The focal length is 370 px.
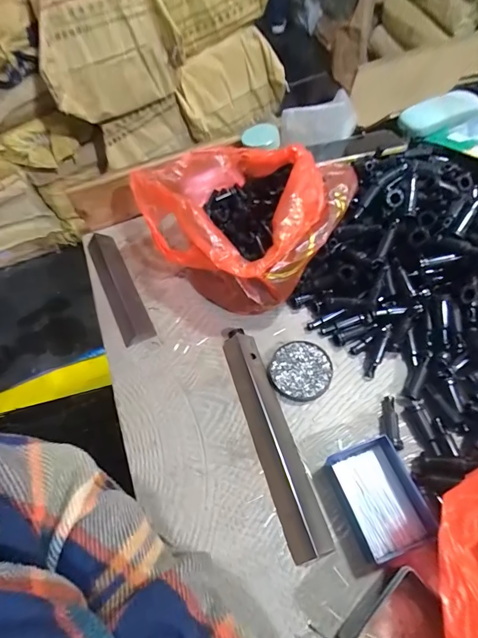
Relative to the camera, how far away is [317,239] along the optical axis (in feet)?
1.69

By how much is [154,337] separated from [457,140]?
596mm

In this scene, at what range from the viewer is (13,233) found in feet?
6.25

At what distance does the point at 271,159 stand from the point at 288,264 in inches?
8.84

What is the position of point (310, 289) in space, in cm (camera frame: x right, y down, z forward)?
(11.0, -4.6, 56.4)

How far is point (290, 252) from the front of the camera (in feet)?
1.63

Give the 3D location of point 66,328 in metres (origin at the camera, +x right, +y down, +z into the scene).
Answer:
(-0.832, 0.043, 1.781)

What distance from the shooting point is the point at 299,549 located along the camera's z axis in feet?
1.33

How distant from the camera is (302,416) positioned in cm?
49.2

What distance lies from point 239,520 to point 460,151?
0.64 metres

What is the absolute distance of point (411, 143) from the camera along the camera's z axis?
64.0 cm

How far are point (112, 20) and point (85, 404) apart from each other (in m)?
1.31

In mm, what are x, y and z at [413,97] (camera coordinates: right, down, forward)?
(354, -451, 751)

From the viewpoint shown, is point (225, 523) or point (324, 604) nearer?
point (324, 604)

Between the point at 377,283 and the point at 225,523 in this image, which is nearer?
the point at 225,523

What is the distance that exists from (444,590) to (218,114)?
5.497 ft

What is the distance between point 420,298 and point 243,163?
35.2cm

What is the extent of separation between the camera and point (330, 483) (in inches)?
17.49

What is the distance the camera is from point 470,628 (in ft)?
0.97

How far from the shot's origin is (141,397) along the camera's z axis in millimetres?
527

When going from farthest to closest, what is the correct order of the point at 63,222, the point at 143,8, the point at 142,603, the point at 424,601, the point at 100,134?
1. the point at 63,222
2. the point at 100,134
3. the point at 143,8
4. the point at 424,601
5. the point at 142,603

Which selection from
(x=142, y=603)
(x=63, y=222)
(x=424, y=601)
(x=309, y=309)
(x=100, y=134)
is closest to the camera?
(x=142, y=603)

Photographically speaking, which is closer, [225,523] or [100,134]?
[225,523]
